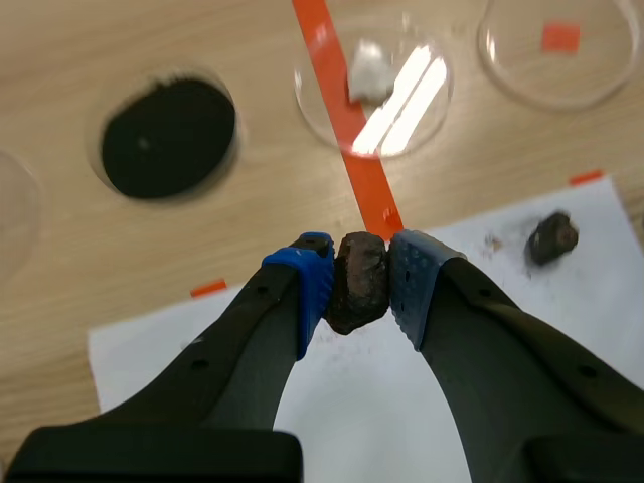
What is the distance between the camera and the surface at x=270, y=135?
=> around 23.3cm
At which pixel can you see a white paper sheet, and how far away, in cm?
=> x=353, y=401, 20.2cm
